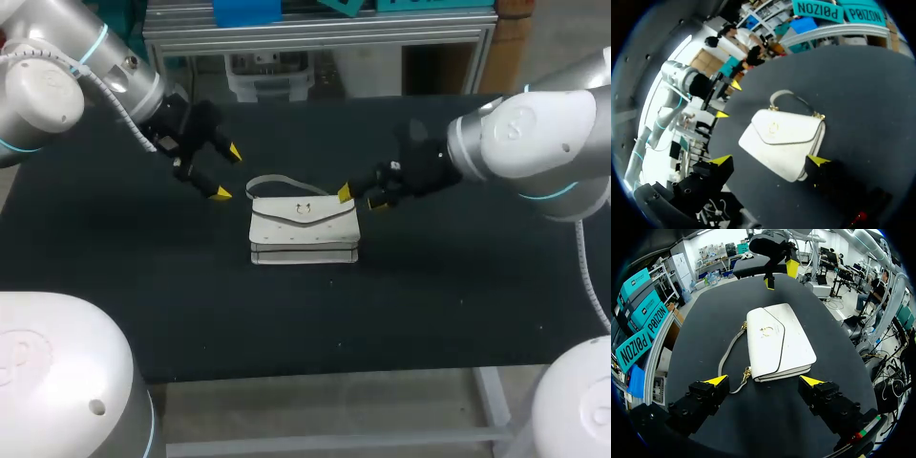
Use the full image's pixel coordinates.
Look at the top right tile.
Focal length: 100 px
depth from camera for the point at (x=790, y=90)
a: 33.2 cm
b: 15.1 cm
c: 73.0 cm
a

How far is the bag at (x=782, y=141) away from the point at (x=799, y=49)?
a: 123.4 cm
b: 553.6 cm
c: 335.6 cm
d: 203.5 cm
d

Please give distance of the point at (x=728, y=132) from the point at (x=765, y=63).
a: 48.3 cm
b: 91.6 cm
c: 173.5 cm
a

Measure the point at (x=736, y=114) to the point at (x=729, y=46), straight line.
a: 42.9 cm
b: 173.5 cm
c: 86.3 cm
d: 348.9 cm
d

